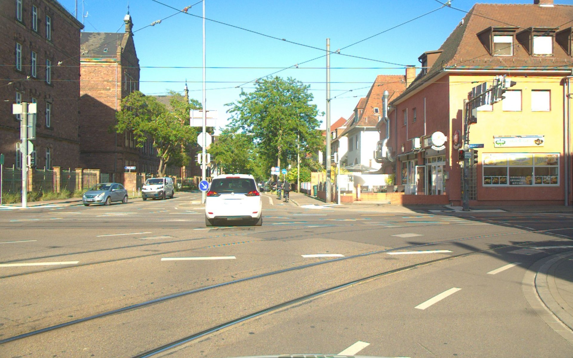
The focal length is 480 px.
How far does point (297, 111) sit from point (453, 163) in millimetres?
36452

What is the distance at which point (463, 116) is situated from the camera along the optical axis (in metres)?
27.3

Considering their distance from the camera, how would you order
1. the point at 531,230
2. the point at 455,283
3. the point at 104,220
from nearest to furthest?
the point at 455,283, the point at 531,230, the point at 104,220

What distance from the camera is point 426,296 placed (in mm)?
6434

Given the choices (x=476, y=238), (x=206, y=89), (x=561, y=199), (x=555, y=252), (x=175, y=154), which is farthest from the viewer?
(x=175, y=154)

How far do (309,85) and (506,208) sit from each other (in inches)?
1673

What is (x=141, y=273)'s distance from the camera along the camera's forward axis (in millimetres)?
7767

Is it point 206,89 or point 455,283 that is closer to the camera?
point 455,283

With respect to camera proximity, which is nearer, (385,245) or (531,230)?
(385,245)

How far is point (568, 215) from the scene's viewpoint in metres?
21.4

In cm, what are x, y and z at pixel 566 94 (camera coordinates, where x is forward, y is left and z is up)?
(2787, -1591, 451)

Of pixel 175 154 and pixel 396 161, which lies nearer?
pixel 396 161

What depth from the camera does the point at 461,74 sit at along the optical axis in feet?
90.8

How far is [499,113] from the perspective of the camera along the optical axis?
27802 mm

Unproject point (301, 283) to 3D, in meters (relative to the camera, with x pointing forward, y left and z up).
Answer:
(7.20, -0.16, -1.53)

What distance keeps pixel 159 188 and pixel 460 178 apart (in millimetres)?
25002

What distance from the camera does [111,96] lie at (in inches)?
2587

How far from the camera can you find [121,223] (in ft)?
55.9

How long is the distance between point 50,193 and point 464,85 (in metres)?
33.0

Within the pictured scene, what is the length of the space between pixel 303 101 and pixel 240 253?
2246 inches

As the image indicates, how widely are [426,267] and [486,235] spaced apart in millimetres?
5881

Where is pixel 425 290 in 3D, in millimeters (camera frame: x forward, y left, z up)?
(6808, -1891, -1537)

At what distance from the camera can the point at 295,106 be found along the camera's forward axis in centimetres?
6347
